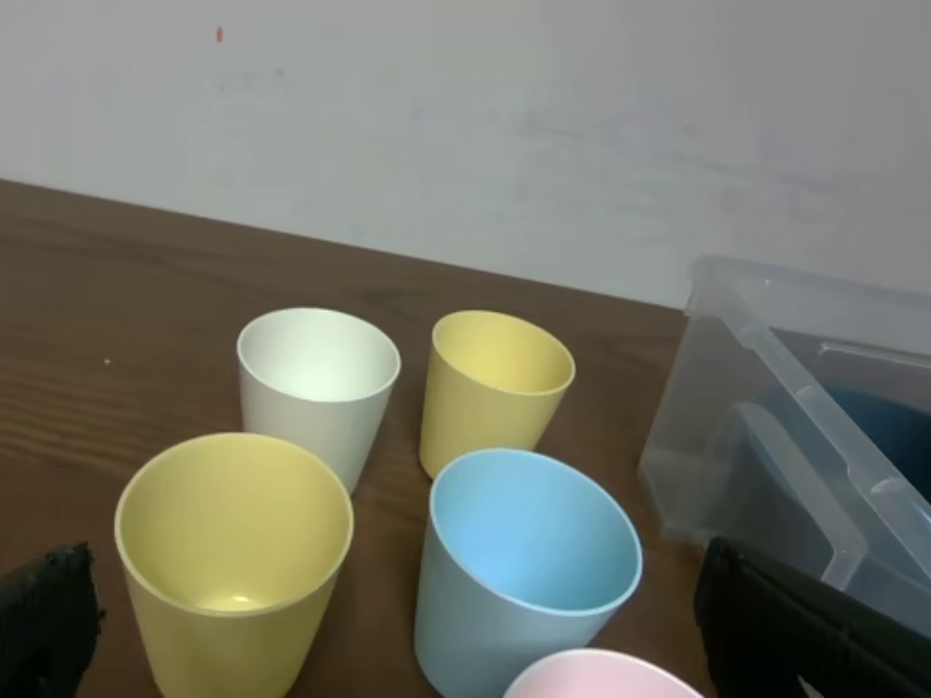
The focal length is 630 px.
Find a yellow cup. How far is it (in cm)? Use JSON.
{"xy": [503, 365], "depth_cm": 35.8}
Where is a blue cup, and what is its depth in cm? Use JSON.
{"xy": [532, 553], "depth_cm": 27.1}
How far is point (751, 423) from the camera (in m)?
0.259
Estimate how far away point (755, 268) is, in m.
0.346
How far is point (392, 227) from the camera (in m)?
0.585
